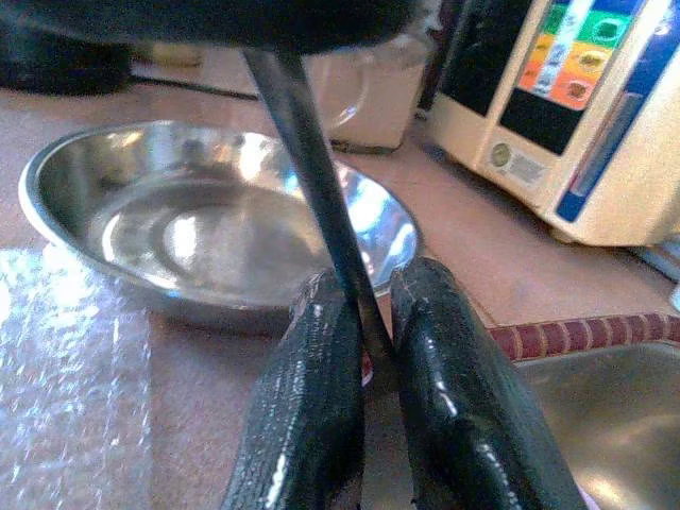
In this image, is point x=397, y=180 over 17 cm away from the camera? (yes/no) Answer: yes
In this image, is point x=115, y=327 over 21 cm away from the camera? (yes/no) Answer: no
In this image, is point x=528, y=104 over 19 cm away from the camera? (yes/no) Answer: yes
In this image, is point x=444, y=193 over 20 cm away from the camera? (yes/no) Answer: yes
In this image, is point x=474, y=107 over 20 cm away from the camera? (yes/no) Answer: yes
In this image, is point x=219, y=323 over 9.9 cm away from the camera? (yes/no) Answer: yes
